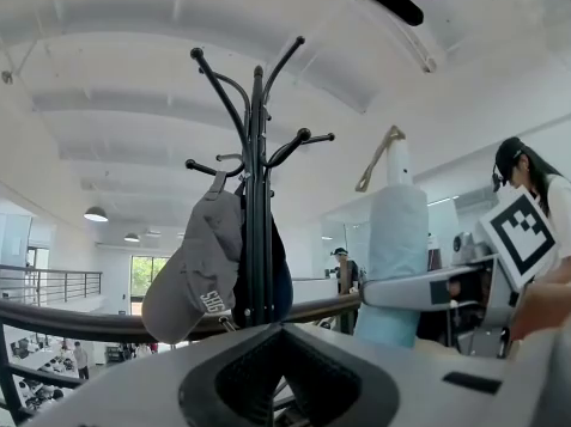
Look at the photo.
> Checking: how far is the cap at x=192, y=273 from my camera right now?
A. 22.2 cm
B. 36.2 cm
A
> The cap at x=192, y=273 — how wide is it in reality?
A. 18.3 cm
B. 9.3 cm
B
